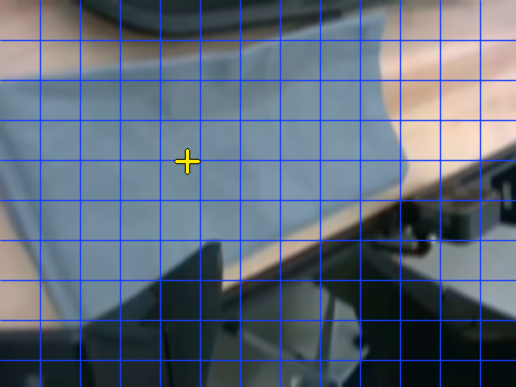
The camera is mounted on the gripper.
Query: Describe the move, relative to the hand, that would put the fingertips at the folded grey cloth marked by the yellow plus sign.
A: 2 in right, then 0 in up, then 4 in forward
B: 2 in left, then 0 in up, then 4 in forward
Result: B
